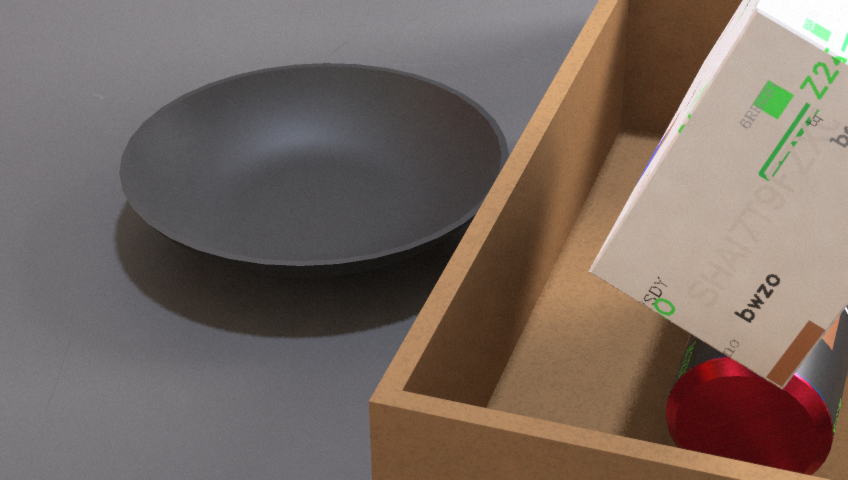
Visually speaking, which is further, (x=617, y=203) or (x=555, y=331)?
(x=617, y=203)

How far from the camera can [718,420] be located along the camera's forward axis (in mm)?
533

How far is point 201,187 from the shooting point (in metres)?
0.70

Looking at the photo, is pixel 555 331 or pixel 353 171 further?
pixel 353 171

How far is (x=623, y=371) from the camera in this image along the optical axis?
602 millimetres

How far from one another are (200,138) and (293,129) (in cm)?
4.2

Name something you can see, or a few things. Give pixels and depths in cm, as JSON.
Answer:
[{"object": "bowl", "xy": [313, 168], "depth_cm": 71.7}]

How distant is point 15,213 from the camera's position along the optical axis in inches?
27.49

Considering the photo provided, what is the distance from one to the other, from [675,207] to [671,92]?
0.26 meters

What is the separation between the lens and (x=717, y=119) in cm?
45.8

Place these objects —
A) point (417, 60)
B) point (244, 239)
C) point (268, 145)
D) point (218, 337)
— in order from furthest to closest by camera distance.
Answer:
point (417, 60) > point (268, 145) > point (244, 239) > point (218, 337)

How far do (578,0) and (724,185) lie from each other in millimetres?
404

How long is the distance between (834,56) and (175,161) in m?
0.34

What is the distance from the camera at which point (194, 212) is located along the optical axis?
2.244 feet

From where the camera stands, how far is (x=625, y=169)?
715 millimetres

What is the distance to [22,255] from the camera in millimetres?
673

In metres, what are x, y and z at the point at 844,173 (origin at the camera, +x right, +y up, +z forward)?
(0.113, 0.018, 0.453)

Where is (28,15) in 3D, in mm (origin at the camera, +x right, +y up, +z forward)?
(-200, 113, 850)
